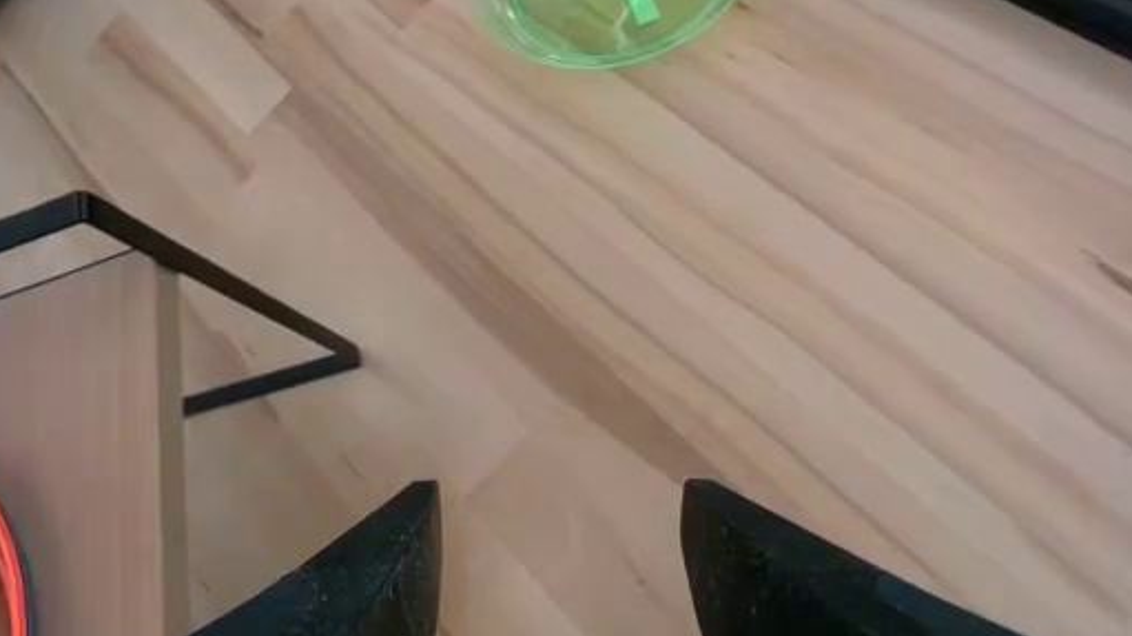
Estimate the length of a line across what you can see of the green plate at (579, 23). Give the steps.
Actual size ≈ 12.0 cm
Edges: (495, 24), (707, 24)
Size in the image = 707 − 495 = 212 px
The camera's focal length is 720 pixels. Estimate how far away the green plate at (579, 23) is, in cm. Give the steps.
Depth = focal length × actual size ÷ size in the image = 720 × 12.0 ÷ 212 = 40.8 cm
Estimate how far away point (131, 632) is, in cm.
20.9
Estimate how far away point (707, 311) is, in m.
0.335
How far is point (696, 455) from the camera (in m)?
0.319
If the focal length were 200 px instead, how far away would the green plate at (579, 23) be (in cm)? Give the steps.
Depth = focal length × actual size ÷ size in the image = 200 × 12.0 ÷ 212 = 11.3 cm
